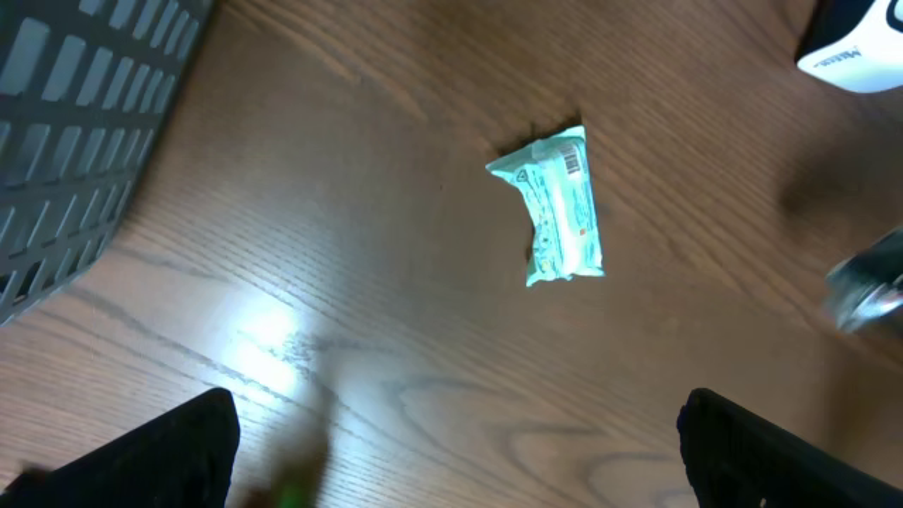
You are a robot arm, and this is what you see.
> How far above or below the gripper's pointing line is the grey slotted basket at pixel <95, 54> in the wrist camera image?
2.5 inches up.
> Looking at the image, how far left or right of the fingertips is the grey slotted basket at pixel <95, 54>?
6.0 inches to the left.
